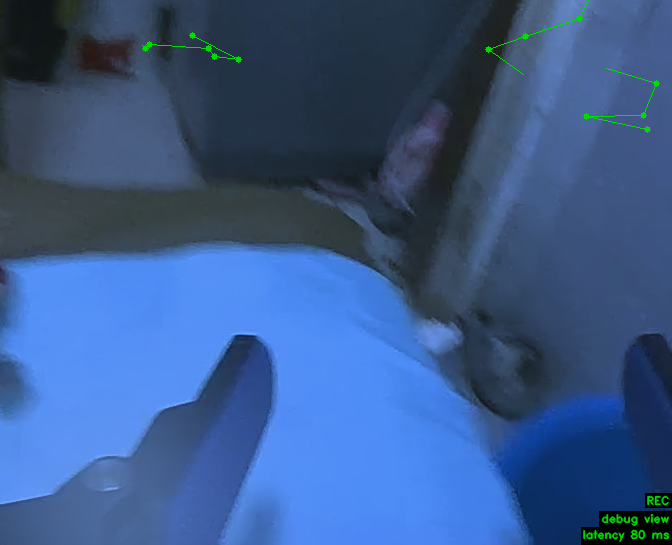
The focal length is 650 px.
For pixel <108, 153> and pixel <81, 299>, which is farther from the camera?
pixel <108, 153>

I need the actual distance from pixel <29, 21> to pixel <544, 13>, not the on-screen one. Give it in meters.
about 1.147 m

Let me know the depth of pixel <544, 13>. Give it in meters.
about 0.729 m

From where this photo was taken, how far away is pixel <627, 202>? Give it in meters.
about 0.784 m

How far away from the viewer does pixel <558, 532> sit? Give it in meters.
about 0.455 m

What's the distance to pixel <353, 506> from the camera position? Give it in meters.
about 0.179 m

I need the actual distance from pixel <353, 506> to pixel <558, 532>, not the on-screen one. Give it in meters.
about 0.350 m

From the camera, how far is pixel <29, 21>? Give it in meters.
about 1.276 m

